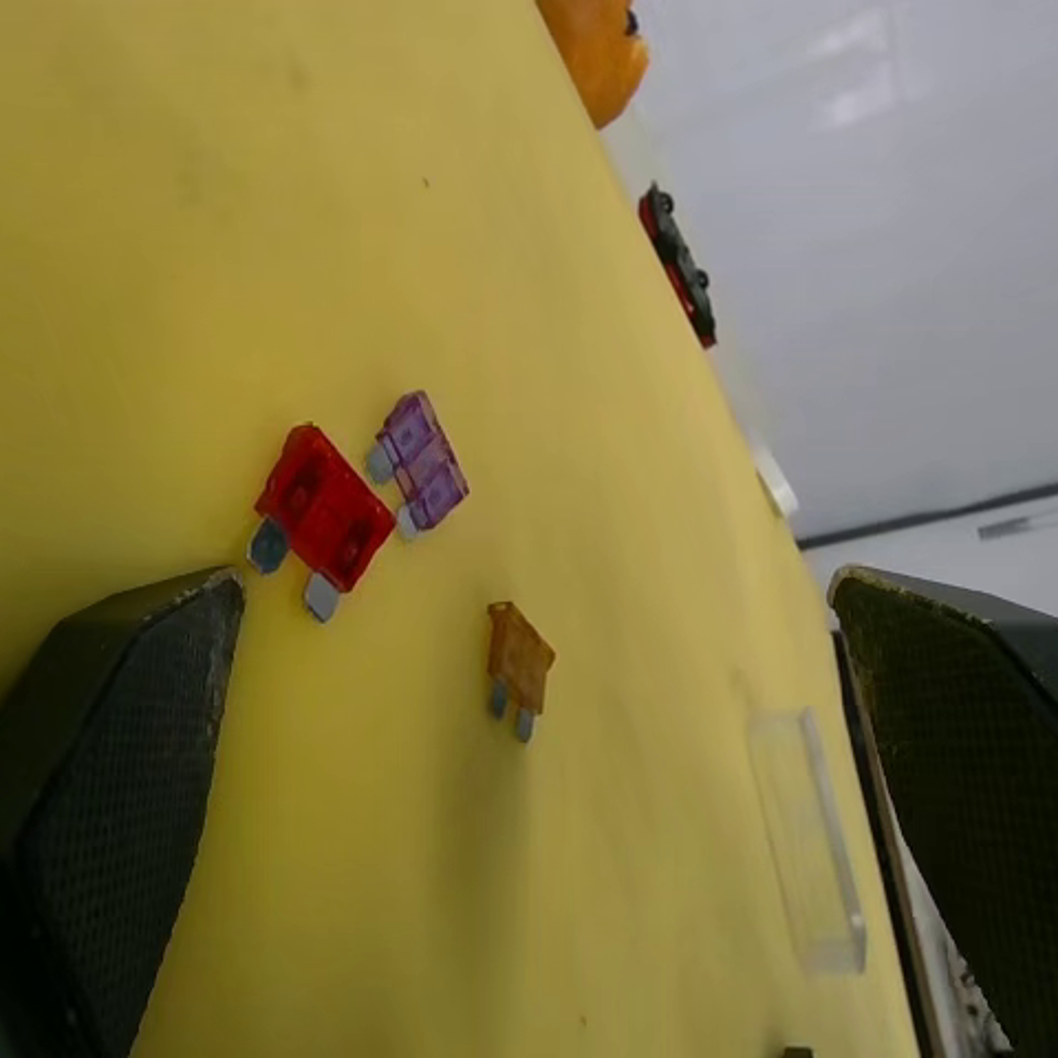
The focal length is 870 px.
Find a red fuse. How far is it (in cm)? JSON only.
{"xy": [318, 508], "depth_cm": 11.5}
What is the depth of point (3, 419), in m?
0.079
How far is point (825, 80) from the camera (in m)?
0.949
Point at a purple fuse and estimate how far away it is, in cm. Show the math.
Position in the image: (413, 452)
Edge pixels: (388, 414), (440, 519)
Apparent size = sqrt((440 - 388)^2 + (519 - 414)^2) = 117 px
Real size: about 1.9 cm
Depth = focal length * real size / apparent size = 870 * 1.9 / 117 = 14.1 cm
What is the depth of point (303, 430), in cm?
11.6
